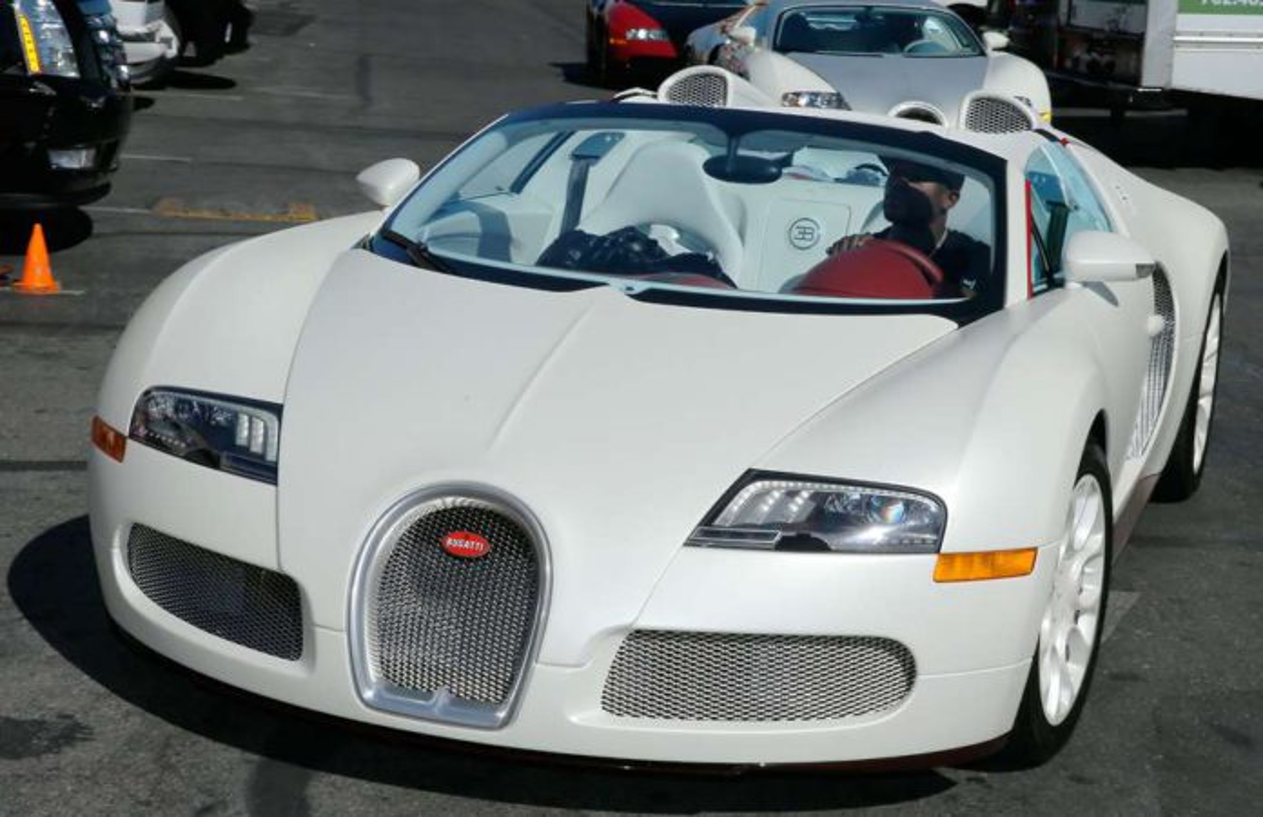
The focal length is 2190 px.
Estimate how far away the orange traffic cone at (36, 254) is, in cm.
981.2
